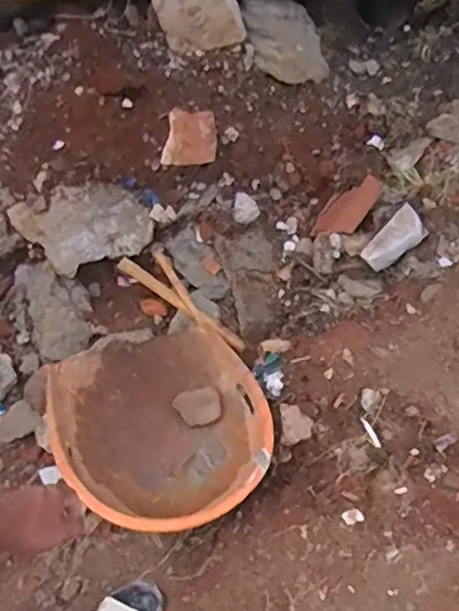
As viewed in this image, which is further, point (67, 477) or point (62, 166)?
point (62, 166)

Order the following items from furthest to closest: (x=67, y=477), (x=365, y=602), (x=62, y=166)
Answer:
1. (x=62, y=166)
2. (x=67, y=477)
3. (x=365, y=602)

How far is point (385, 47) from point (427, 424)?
3.359ft

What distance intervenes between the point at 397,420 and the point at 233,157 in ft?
2.30

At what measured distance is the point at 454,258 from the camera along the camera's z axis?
4.440 feet

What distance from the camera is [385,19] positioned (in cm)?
174.3

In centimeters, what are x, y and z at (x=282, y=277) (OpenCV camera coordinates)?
(12.8, -6.7, 142.6)

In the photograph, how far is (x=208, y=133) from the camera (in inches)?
52.89

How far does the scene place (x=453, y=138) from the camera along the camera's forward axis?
4.901 feet

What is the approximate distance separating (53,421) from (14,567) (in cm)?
30.9

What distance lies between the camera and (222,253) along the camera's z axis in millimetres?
1404

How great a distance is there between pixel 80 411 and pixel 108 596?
36.3cm

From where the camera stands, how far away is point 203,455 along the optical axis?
4.237ft

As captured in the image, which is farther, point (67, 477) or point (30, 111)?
point (30, 111)

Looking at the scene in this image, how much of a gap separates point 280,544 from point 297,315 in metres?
0.52

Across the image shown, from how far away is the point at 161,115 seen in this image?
52.07 inches

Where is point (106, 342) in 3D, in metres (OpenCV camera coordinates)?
(-0.277, 0.085, 1.342)

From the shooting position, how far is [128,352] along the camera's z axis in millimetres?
1299

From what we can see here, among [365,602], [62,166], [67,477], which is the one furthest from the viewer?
[62,166]

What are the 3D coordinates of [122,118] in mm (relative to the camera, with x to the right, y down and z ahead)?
(-231, -404, 1300)

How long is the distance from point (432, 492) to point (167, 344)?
0.61m

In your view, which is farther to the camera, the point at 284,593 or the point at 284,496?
the point at 284,496

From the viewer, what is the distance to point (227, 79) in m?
1.39
